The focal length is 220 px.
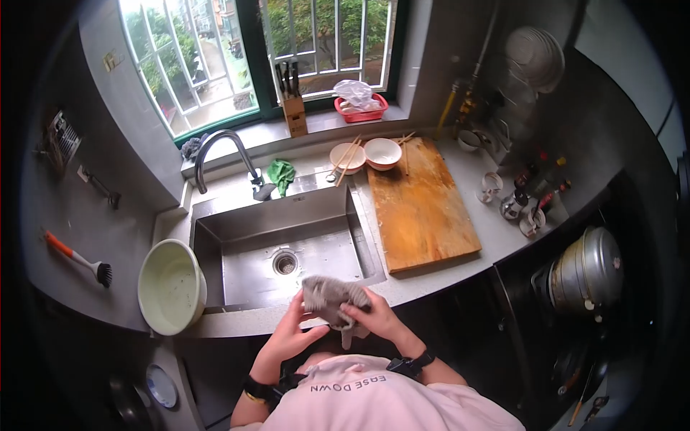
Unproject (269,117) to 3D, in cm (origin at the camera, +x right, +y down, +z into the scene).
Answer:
(-35.3, -37.1, 79.5)

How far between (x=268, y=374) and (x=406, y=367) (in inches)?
9.16

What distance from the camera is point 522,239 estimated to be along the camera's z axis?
0.687 metres

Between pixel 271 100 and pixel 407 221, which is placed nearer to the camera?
pixel 407 221

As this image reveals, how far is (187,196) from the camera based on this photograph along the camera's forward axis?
2.373 feet

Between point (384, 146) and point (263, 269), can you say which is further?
point (263, 269)

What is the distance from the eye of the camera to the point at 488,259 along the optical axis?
65.4cm

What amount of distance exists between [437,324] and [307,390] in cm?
120.3

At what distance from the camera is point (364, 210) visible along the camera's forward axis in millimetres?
748

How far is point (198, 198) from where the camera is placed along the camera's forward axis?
756 mm

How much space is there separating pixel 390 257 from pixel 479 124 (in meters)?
0.686

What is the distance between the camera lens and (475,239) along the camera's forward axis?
64.5 centimetres

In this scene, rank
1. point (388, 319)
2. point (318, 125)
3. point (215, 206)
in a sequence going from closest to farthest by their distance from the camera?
1. point (388, 319)
2. point (215, 206)
3. point (318, 125)

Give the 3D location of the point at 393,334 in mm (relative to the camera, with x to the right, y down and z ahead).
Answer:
(65, 216, 330)

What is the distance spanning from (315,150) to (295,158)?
0.277ft

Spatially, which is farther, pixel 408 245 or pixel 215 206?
pixel 215 206

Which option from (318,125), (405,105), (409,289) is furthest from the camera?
(318,125)

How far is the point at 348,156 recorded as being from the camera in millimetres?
763

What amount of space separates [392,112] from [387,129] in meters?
0.128

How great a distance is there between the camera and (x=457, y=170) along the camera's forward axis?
85.7 cm

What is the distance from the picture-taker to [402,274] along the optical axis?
628 mm

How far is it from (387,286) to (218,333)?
547 millimetres

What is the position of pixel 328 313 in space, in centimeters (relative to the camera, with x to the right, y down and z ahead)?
(-4.7, 18.1, 34.7)
